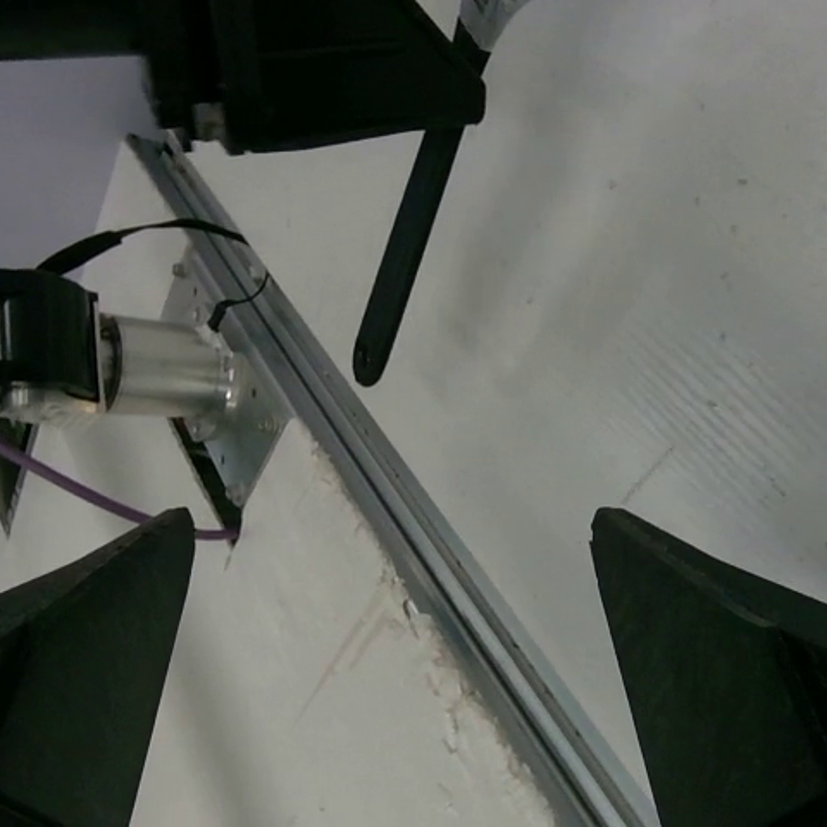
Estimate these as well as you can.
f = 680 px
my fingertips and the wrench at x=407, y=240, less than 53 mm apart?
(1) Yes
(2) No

(2) No

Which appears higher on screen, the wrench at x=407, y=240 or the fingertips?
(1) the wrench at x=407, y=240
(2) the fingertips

(1) the wrench at x=407, y=240

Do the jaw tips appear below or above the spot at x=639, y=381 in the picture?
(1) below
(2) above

(1) below

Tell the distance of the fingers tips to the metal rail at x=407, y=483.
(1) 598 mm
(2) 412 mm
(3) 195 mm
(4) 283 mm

(3) 195 mm

